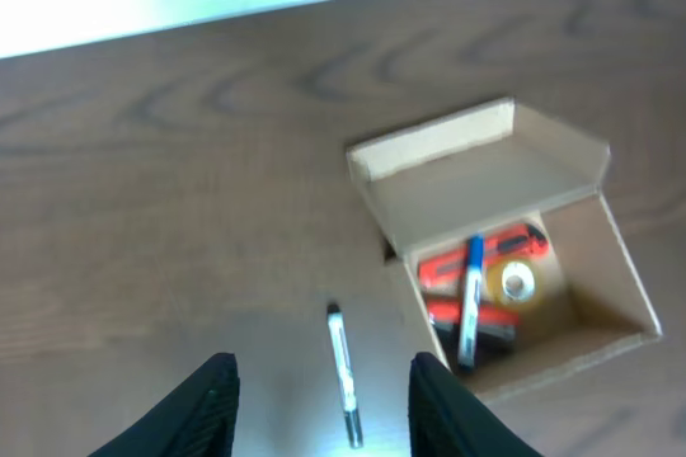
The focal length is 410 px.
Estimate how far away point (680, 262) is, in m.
0.461
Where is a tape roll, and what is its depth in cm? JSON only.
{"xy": [513, 284], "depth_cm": 44.9}
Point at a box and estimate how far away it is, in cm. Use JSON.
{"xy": [490, 166], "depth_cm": 43.6}
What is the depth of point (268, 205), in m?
0.468
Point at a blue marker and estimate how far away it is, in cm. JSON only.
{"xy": [469, 323], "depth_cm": 41.2}
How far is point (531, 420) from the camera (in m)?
0.435
